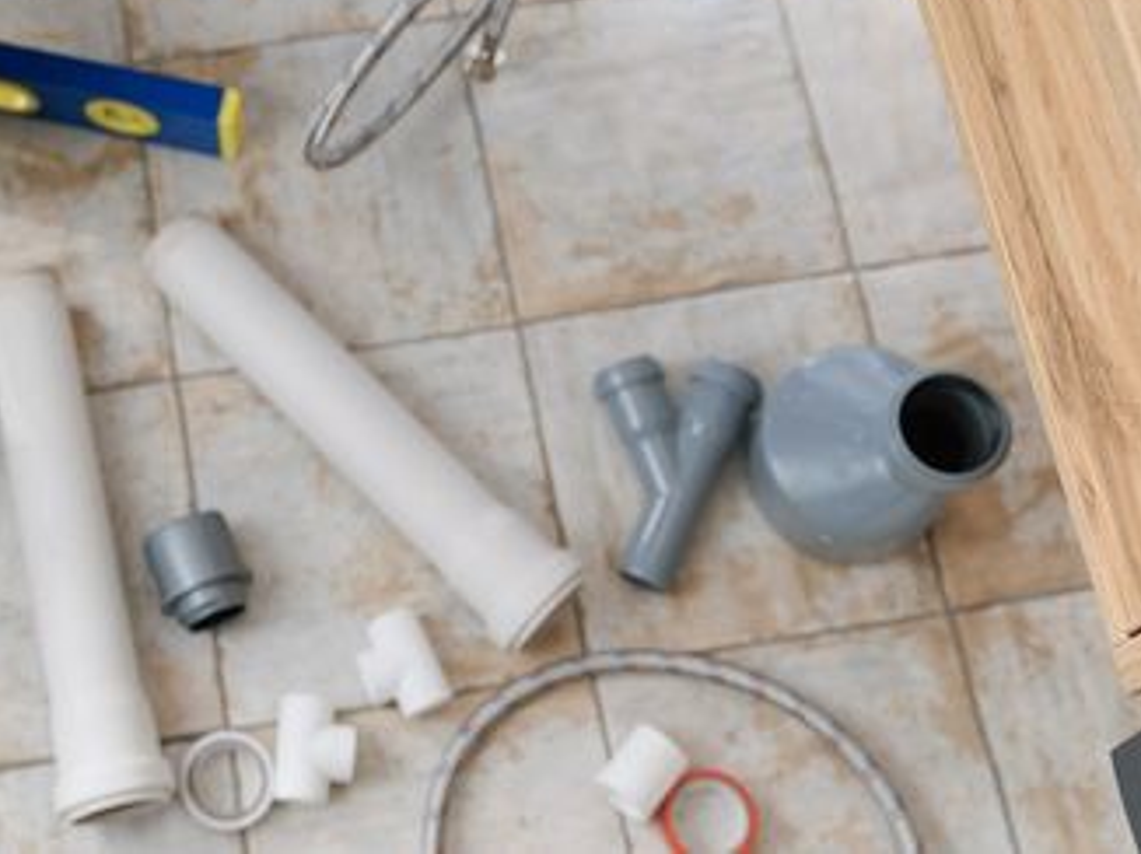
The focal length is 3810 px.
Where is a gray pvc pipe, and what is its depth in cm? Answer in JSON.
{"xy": [673, 453], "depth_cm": 224.1}
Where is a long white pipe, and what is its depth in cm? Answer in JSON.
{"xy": [68, 554], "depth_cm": 222.0}
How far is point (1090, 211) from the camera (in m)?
1.70
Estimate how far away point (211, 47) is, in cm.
240.3
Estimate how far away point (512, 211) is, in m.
2.35
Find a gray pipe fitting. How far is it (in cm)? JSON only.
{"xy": [869, 449], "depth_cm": 215.9}
